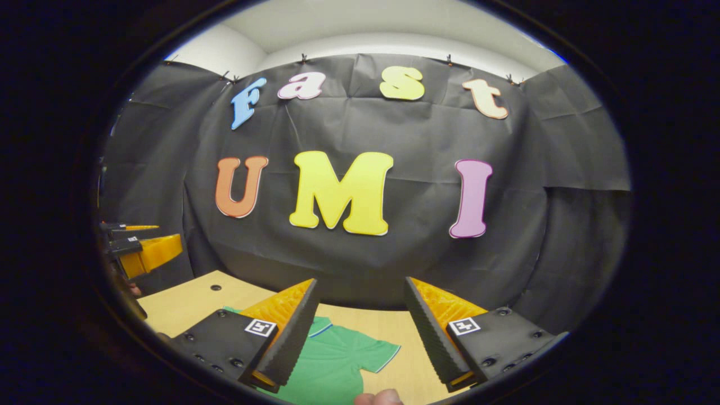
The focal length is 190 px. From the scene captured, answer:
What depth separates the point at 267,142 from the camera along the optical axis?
64.1 centimetres

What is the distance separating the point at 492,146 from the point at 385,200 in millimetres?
498

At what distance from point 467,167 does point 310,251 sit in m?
0.662

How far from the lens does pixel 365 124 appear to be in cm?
60.2

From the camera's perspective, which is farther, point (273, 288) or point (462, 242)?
point (273, 288)

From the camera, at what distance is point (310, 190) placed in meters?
0.623

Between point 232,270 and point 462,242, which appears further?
point 232,270

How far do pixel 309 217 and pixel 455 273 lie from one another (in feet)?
1.958

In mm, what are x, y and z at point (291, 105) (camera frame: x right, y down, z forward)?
(-301, -498, 622)

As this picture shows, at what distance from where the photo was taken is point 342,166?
61.4 centimetres

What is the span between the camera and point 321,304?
599 millimetres

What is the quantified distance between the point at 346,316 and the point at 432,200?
1.831 feet

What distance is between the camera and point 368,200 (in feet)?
1.988

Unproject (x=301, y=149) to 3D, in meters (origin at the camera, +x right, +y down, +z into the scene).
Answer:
(-0.222, -0.244, 0.625)

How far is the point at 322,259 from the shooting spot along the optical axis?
1.996 ft

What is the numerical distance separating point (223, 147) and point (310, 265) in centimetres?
74.7

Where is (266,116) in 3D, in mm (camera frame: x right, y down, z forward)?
(-422, -464, 635)

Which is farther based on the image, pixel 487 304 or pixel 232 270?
pixel 232 270

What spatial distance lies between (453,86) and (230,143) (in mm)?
1055

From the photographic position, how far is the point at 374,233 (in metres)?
0.602

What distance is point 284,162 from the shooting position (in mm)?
637
